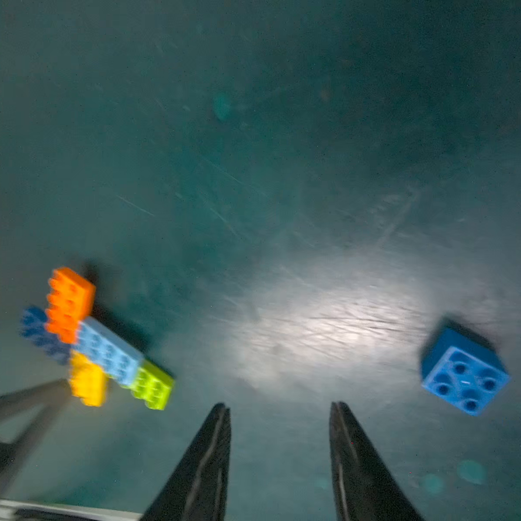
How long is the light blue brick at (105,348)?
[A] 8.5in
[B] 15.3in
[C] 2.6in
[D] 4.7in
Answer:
[C] 2.6in
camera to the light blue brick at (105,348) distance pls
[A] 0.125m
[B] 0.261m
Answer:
[B] 0.261m
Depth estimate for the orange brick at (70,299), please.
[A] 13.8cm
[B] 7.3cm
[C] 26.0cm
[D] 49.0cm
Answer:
[C] 26.0cm
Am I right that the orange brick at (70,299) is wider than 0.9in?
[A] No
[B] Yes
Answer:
[B] Yes
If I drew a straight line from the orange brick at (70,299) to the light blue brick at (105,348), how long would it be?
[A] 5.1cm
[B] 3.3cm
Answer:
[A] 5.1cm
